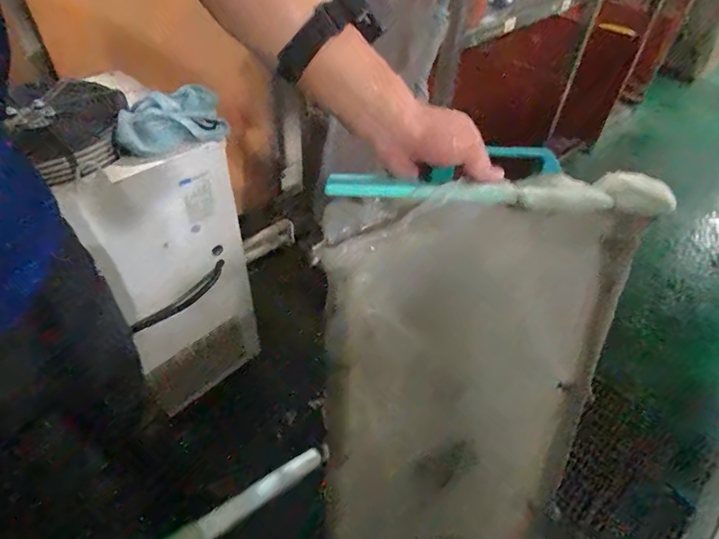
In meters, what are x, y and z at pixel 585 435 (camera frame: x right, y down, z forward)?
(0.334, 0.245, 0.669)

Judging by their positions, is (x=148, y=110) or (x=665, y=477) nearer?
(x=665, y=477)

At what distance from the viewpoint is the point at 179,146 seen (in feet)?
2.443

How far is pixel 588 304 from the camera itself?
57.6 cm

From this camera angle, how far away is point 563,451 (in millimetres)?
659

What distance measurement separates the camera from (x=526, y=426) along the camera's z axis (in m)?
0.689

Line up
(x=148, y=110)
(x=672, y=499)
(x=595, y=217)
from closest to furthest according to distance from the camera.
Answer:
(x=595, y=217) → (x=672, y=499) → (x=148, y=110)

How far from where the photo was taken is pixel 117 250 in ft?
2.469

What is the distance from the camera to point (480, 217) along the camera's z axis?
0.516 meters

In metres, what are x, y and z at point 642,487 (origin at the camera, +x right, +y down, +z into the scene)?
(0.392, 0.302, 0.626)

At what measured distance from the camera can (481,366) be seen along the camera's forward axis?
72.2cm

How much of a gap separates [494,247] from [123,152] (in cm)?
59.5

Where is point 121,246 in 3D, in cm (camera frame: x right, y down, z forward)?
(-39.7, -3.8, 75.5)

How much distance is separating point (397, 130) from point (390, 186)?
0.058m

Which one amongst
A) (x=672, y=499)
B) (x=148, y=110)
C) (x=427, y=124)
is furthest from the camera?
(x=148, y=110)

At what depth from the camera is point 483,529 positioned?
681mm

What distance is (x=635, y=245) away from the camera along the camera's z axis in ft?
1.627

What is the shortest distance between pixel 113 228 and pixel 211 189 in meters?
0.185

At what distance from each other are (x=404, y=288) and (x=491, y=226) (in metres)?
0.268

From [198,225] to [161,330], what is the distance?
227 millimetres

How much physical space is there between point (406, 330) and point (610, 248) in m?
0.354

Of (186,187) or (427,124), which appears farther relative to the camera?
(186,187)

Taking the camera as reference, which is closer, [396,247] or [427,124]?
[427,124]
